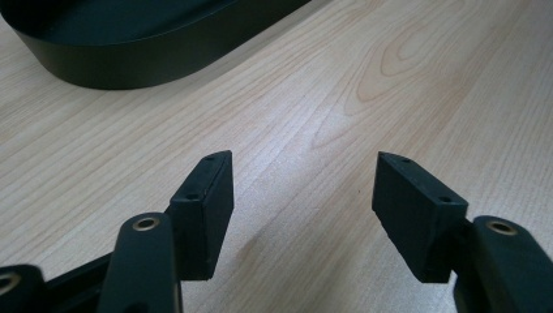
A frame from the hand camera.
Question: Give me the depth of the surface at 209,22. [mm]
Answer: 168 mm or so.

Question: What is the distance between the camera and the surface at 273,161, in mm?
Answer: Its depth is about 143 mm.

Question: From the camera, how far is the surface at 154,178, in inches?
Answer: Maybe 5.4 in.

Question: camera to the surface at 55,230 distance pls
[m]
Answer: Somewhere near 0.123 m.

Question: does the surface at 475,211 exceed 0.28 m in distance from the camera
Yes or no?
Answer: No

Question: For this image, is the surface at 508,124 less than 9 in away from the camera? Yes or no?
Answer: Yes

